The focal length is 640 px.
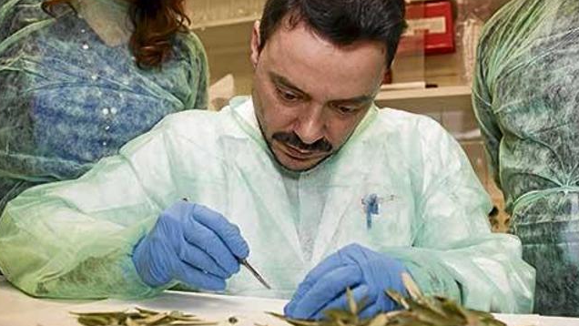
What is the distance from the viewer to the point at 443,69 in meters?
2.51

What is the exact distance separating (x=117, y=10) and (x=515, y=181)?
1.00 m

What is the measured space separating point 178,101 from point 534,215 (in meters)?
0.85

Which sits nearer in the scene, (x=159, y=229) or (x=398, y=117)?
(x=159, y=229)

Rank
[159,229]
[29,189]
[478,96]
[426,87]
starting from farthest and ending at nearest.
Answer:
[426,87]
[478,96]
[29,189]
[159,229]

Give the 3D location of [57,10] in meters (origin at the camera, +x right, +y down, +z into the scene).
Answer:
(-0.53, -0.35, 1.46)

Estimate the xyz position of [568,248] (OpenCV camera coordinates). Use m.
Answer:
(0.55, 0.17, 1.24)

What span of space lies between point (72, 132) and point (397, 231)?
73 cm

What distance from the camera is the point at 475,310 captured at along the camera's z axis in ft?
2.91

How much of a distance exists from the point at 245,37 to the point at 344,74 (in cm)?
152

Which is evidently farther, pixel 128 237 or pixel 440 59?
pixel 440 59

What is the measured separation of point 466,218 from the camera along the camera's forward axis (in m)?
1.24

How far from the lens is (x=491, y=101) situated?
1.54 meters

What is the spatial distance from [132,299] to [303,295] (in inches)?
12.1

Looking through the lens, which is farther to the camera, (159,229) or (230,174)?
(230,174)

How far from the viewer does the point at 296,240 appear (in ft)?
4.11

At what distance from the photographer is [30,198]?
1175mm

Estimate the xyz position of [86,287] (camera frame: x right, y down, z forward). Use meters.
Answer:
(-0.32, 0.20, 1.03)

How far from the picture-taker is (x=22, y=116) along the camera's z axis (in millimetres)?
1404

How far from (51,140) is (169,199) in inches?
13.1

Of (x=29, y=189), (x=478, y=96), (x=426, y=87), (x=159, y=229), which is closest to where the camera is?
(x=159, y=229)

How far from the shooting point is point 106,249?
1.04 m

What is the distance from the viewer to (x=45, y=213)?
1.12 metres
